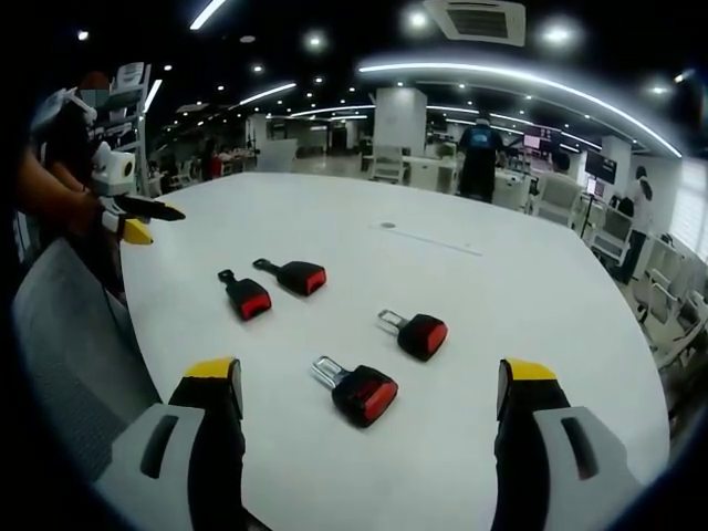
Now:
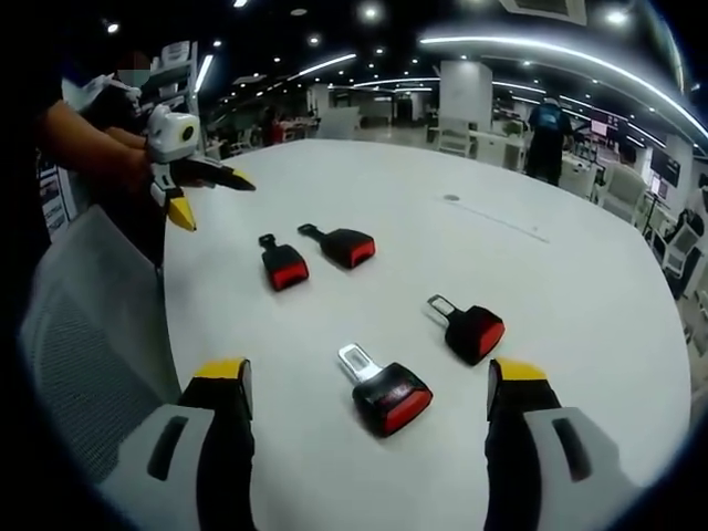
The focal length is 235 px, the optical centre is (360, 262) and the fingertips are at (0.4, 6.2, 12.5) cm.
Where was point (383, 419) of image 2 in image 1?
[362, 410]
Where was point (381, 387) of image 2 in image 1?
[355, 386]
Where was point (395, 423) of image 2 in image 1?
[372, 412]
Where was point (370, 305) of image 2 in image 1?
[329, 325]
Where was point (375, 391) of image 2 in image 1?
[350, 389]
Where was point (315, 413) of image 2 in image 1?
[302, 417]
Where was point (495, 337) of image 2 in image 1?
[439, 337]
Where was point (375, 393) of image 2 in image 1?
[351, 391]
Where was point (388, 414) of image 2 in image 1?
[366, 405]
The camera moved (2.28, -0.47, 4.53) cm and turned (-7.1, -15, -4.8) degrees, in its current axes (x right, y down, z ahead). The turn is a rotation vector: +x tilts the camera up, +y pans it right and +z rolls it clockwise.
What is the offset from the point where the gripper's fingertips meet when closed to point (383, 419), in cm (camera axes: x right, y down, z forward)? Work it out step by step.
Match in image 1: (362, 410)
Lens distortion: too large to triangulate
Depth ≈ 13.8 cm
Right of the camera ≈ 1.6 cm
Down from the camera ≈ 11.1 cm
From the fingertips = (right, down, depth) - fingertips = (1.6, 11.1, 13.8) - (0.4, 6.2, 12.5) = (1.2, 4.9, 1.3) cm
Between the fingers? no
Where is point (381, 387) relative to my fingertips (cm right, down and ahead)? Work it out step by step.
Match in image 1: (355, 386)
Lens distortion: small
Without the rotation = (355, 386) rotated by (7.1, 15, 4.8) degrees = (407, 355)
Shift in y = 355 - 387 = -32 px
Pixels from centre = 355 - 262 = 93 px
Depth = (focal length * move down - pixels from centre * move ahead) / shift = (235 * (-0.47) - 93 * 4.53) / (-32) = (-110.45 - 421.29) / (-32) = -531.74 / (-32) = 16.6 cm
Right of the camera ≈ 1.6 cm
Down from the camera ≈ 9.9 cm
From the fingertips = (right, down, depth) - fingertips = (1.6, 9.9, 16.6) - (0.4, 6.2, 12.5) = (1.2, 3.7, 4.1) cm
Between the fingers? no
